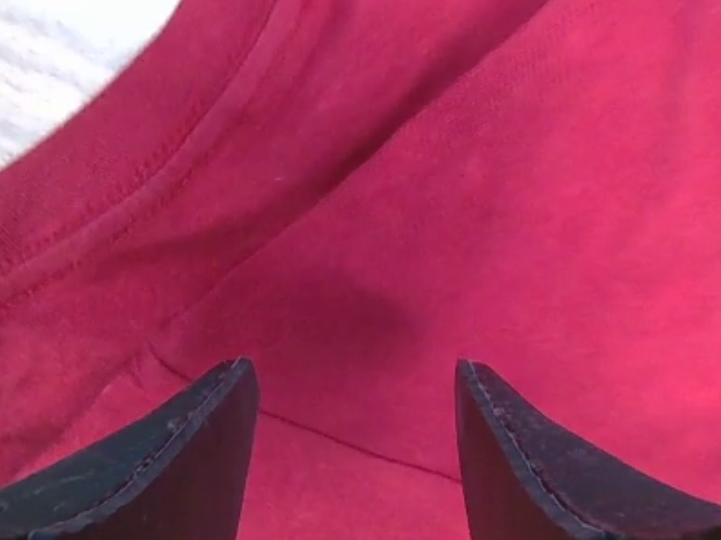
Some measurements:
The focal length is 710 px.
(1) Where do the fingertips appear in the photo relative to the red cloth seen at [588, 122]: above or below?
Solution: Below.
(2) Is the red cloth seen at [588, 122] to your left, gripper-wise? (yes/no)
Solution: No.
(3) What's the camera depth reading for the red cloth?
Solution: 16.0 centimeters.
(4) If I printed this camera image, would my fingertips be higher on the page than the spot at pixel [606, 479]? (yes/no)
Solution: Yes.
